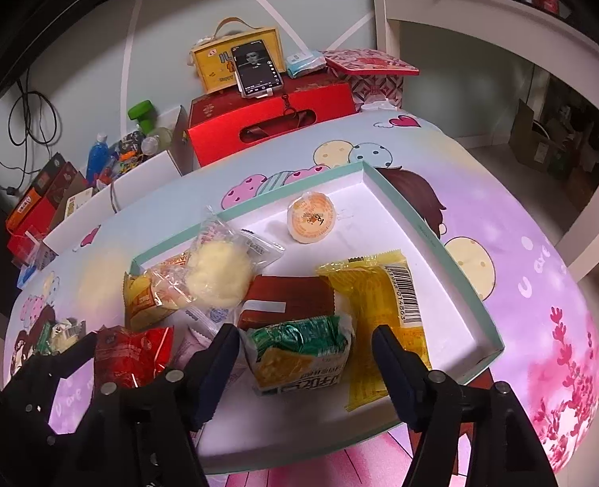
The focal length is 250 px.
Weighing pixel <444, 345> against pixel <96, 241> for camera distance, the nearer is pixel <444, 345>.
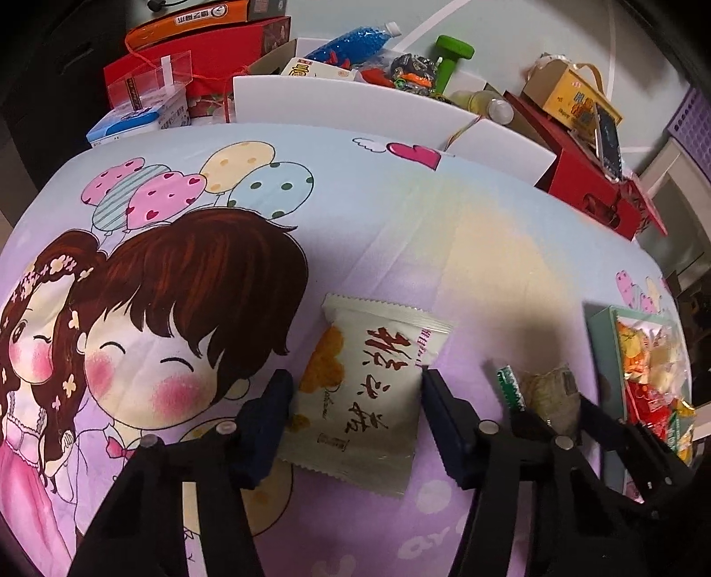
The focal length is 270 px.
Weighing pixel <559, 292> against pixel <562, 171> for camera distance, the nearer is pixel <559, 292>.
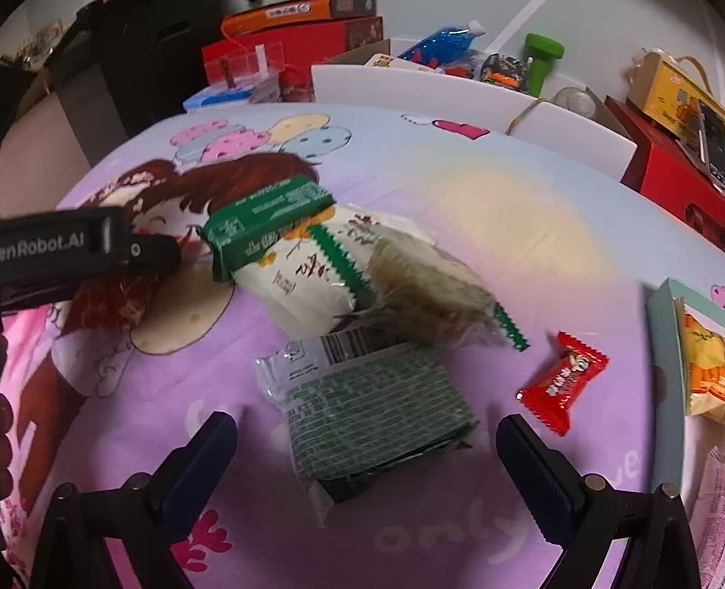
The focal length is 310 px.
Weighing pixel <126, 452> against pixel <408, 171> for camera distance, the nearer is pixel <126, 452>.
